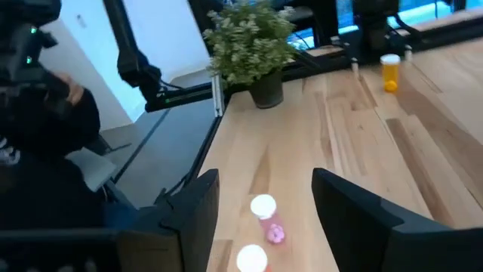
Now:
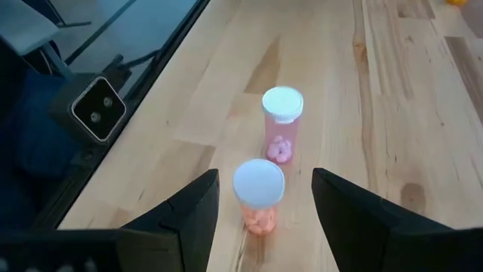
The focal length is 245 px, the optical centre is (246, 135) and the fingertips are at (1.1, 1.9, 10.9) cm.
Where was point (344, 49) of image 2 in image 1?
[314, 144]
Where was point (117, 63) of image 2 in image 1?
[163, 193]
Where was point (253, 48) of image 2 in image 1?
[252, 158]
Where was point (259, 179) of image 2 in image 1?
[252, 257]
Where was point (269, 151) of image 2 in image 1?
[268, 236]
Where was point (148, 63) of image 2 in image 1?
[181, 185]
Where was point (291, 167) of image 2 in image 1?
[285, 245]
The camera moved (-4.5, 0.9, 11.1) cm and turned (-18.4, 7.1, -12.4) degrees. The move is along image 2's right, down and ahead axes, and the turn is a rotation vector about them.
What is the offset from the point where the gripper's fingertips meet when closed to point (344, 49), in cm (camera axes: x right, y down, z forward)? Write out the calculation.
Match in image 1: (314, 144)
Lens distortion: small
With the camera's turn undone = (314, 144) rotated by (18.4, -7.1, 12.4) degrees = (289, 76)
Shift in x = 289 - 344 = -55 px
Pixels from centre = 289 - 246 = 43 px
Depth = (focal length * move right - pixels from centre * move ahead) / shift = (245 * (-4.5) - 43 * 11.1) / (-55) = (-1102.5 - 477.3) / (-55) = -1579.8 / (-55) = 28.7 cm
Right of the camera ≈ 11.6 cm
Down from the camera ≈ -10.2 cm
Offset = (right, down, depth) - fingertips = (11.6, -10.2, 28.7) - (1.1, 1.9, 10.9) = (10.5, -12.1, 17.8) cm
Between the fingers? no
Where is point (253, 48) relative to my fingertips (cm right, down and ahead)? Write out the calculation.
Match in image 1: (252, 158)
Lens distortion: small
With the camera's turn undone = (252, 158) rotated by (18.4, -7.1, 12.4) degrees = (225, 76)
Shift in x = 225 - 253 = -28 px
Pixels from centre = 225 - 246 = -21 px
Depth = (focal length * move right - pixels from centre * move ahead) / shift = (245 * (-4.5) - (-21) * 11.1) / (-28) = (-1102.5 - (-233.1)) / (-28) = -869.4 / (-28) = 31.1 cm
Right of the camera = (x - centre x) * depth / focal length = (253 - 246) * 31.1 / 245 = 0.9 cm
Down from the camera = (y - centre y) * depth / focal length = (48 - 135) * 31.1 / 245 = -11.0 cm
Offset = (right, down, depth) - fingertips = (0.9, -11.0, 31.1) - (1.1, 1.9, 10.9) = (-0.2, -12.9, 20.2) cm
Between the fingers? no
